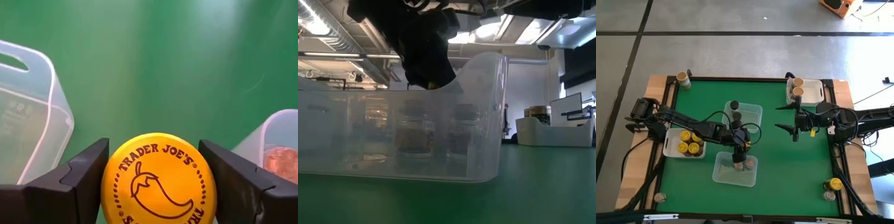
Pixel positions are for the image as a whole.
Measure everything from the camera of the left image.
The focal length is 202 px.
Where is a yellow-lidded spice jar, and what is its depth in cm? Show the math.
Location: (159, 179)
Edges: (102, 178), (212, 178)
Span in pixels = 212 - 102 = 110 px
Physical span ≈ 4.3 cm
Depth = focal length × physical span / span in pixels = 202 × 4.3 / 110 = 7.9 cm
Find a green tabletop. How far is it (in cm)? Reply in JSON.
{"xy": [184, 62], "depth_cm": 23.3}
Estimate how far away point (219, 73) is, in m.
0.228
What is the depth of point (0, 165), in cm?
18.5
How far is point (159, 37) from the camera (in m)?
0.247
